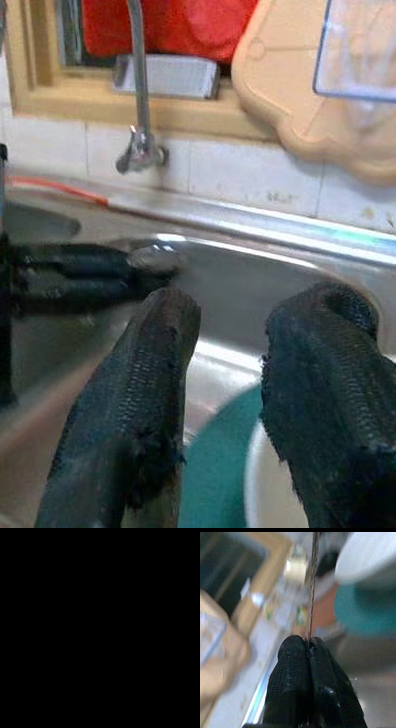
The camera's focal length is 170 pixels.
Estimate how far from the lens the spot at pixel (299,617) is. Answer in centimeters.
41.4
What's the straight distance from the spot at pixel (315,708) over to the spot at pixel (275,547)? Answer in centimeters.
71.9
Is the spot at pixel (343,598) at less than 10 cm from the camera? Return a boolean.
False
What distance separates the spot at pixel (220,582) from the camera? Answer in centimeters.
56.1
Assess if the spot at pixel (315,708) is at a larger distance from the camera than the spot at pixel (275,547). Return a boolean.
False
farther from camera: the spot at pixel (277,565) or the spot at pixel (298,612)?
spot at pixel (277,565)
